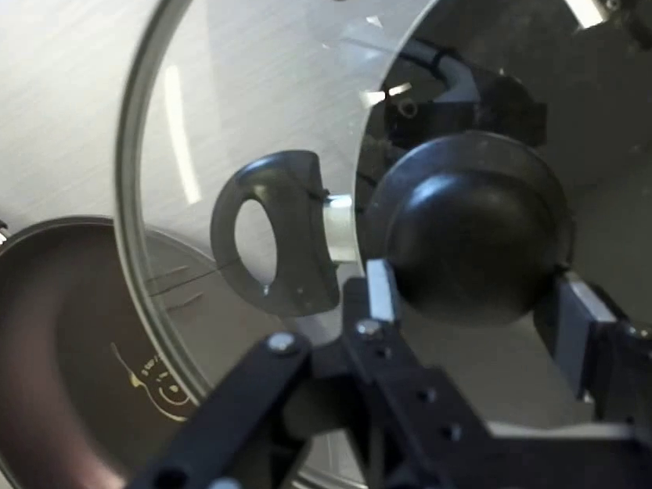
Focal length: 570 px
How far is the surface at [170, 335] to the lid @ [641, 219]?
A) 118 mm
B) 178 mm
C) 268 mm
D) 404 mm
B
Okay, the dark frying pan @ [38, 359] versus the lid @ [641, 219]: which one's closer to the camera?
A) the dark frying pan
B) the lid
B
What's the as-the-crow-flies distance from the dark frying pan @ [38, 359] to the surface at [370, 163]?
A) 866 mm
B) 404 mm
B
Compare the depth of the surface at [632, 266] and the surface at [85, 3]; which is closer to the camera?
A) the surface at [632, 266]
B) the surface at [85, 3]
A
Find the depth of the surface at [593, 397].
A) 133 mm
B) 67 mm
A
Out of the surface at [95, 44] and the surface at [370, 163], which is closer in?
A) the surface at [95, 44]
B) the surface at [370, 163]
B
